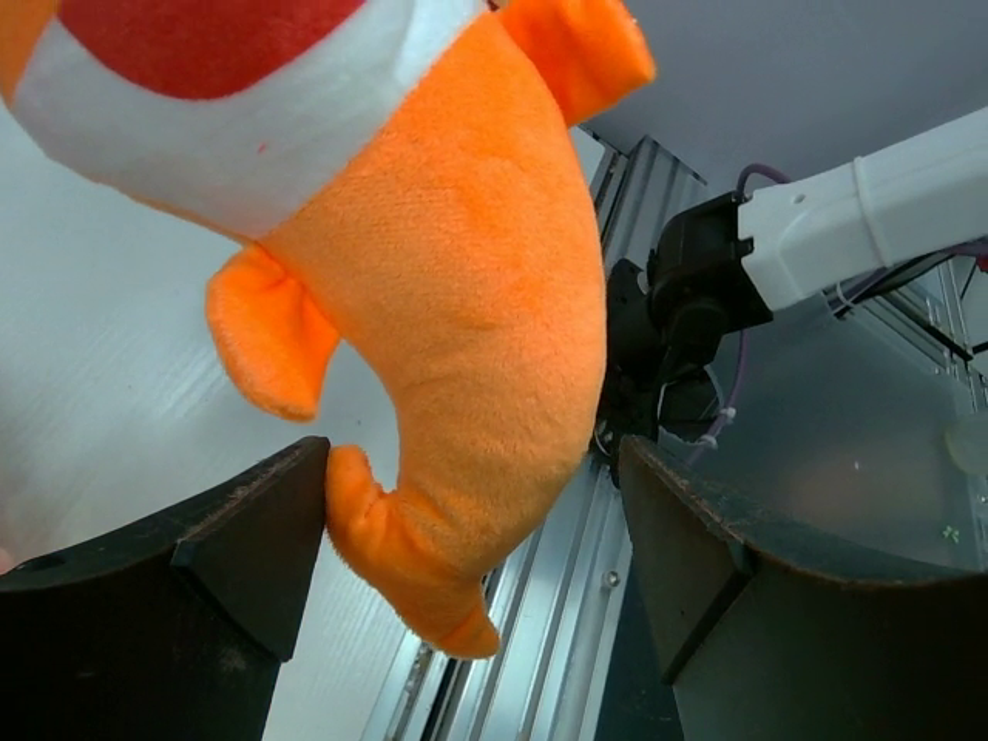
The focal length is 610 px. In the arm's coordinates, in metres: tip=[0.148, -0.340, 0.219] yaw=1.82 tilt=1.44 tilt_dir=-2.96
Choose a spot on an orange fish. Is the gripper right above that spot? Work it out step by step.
Orange fish: pixel (378, 147)
Going straight down, the gripper lands at: (474, 444)
Gap right in the picture: about -0.042 m
Gap up in the picture: about 0.037 m
Picture right, in the arm's axes = (cos(yaw), sin(yaw)) = (cos(1.82), sin(1.82)) = (-0.247, 0.969)
Picture up, in the arm's axes = (-sin(yaw), cos(yaw)) = (-0.969, -0.247)
Move = gap right * picture right + gap up * picture up = -0.042 * (-0.247, 0.969) + 0.037 * (-0.969, -0.247) = (-0.025, -0.050) m
Goal = tip + move = (0.148, -0.340) + (-0.025, -0.050) = (0.123, -0.390) m
Length of the move = sqrt((-0.025)^2 + (-0.050)^2) = 0.056 m
Lined up (within 0.02 m)? 0.056 >= 0.02, so no
